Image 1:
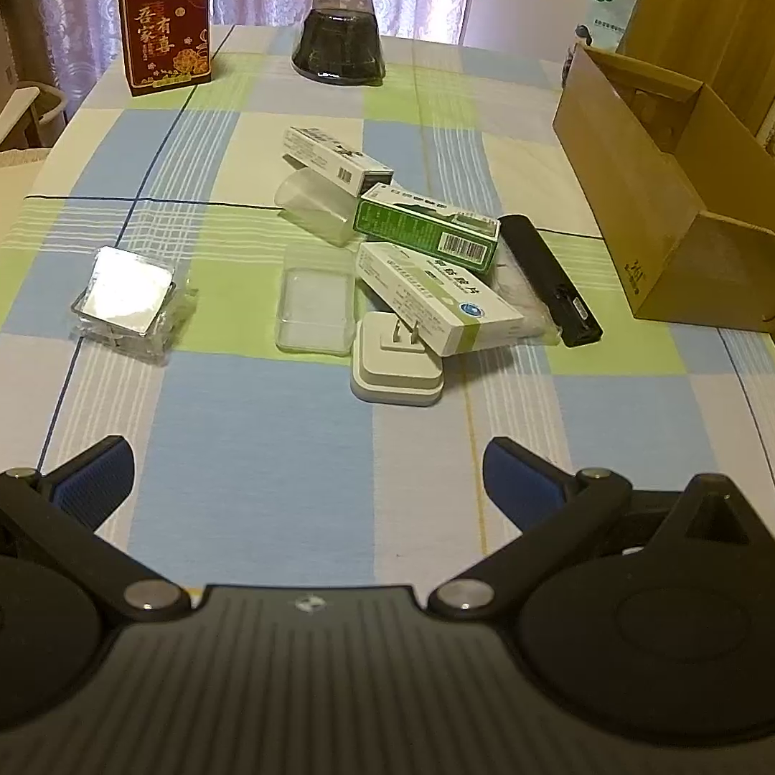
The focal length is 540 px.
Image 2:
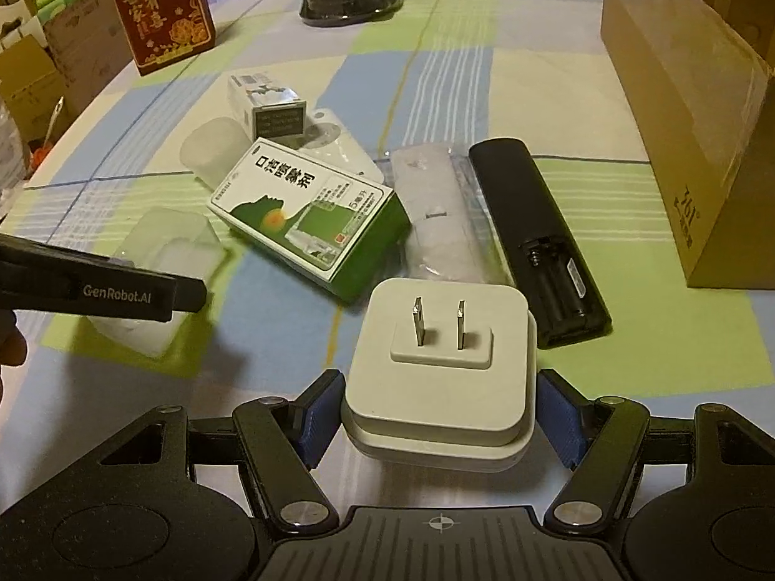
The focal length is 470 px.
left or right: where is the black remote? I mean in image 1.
Right
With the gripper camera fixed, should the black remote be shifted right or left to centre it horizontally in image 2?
Left
